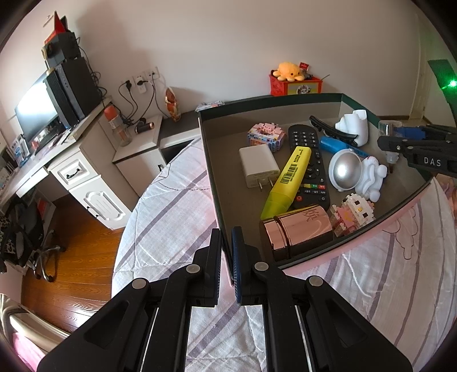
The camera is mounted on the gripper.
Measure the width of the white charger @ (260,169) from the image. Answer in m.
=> Something like 0.039 meters.
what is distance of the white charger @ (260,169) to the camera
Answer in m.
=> I'd say 0.189 meters.
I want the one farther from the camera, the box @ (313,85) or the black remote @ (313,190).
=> I'd go with the box.
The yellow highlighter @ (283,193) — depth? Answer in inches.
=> Somewhere near 6.5 inches.
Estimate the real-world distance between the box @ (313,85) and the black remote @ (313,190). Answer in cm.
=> I get 113.1 centimeters.
